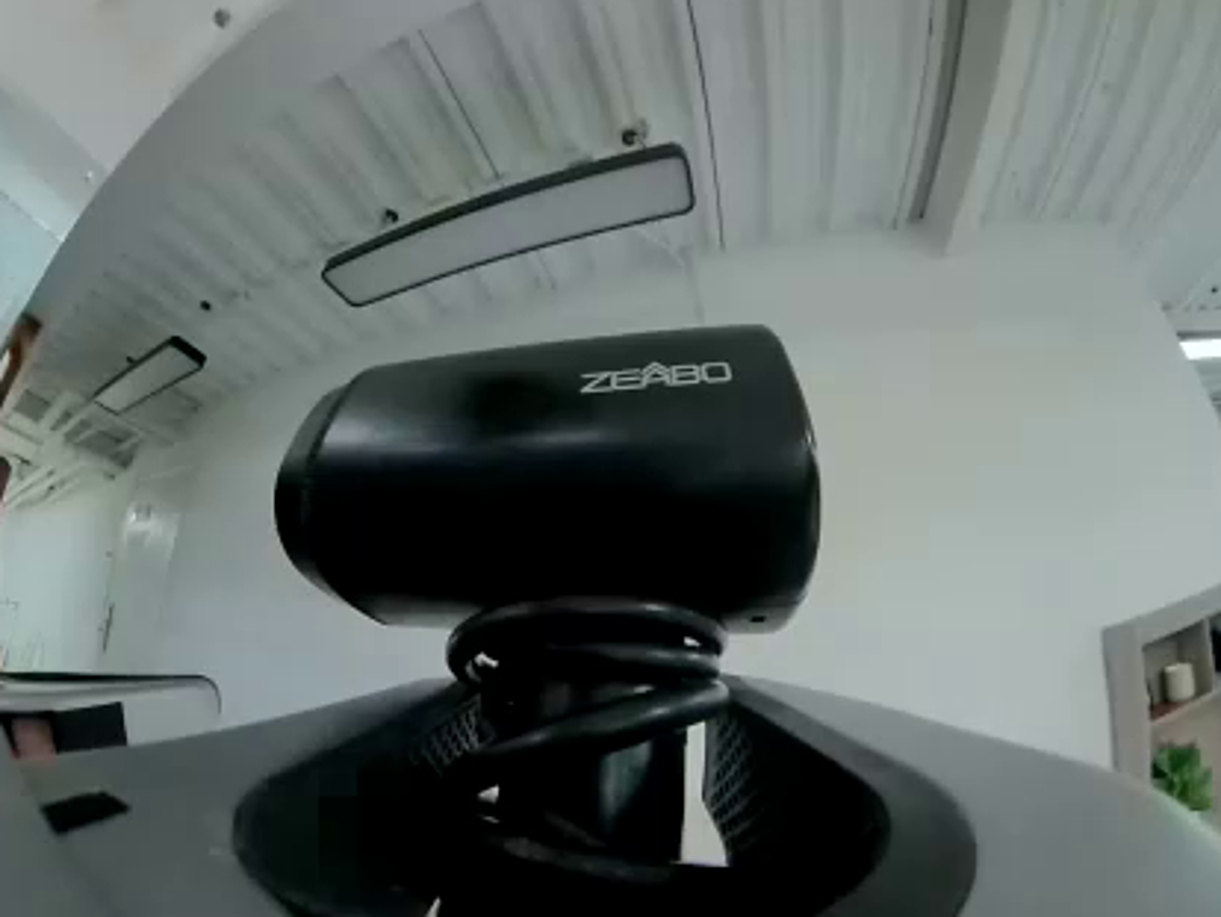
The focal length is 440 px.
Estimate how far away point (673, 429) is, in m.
0.09
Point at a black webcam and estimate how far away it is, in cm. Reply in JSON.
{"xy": [550, 482], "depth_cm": 8.9}
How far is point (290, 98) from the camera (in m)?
0.98
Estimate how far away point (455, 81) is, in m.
1.03
